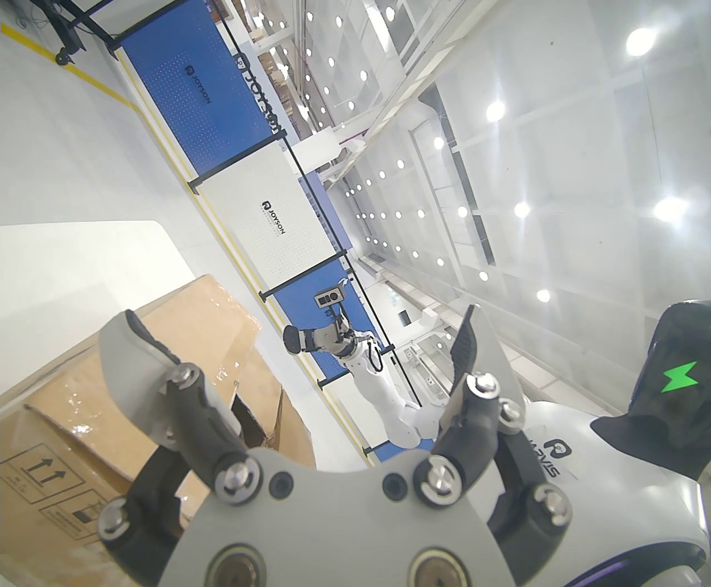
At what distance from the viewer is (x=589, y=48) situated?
266.2cm

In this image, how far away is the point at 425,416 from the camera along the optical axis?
712 mm

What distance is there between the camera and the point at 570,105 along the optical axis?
3215mm

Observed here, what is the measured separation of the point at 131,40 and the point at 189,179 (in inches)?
53.50

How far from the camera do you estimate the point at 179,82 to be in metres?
2.42

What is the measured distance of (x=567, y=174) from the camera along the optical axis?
3731 millimetres

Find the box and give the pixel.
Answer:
[71, 400]

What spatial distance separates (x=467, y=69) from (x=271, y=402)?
5.77m

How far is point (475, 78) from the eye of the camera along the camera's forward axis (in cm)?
407.6

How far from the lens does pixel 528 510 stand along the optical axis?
63 mm

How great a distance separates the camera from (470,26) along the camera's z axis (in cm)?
344.1

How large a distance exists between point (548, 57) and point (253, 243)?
14.523ft

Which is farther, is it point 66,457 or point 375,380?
point 375,380

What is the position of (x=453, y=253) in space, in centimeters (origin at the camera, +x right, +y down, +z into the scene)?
(288.4, -113.0, 671.5)

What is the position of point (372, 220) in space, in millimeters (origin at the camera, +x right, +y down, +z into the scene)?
(959, -2245, 7729)

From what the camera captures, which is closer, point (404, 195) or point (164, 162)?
point (164, 162)

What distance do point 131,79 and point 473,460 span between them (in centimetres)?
377.1

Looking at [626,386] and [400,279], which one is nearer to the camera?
[626,386]
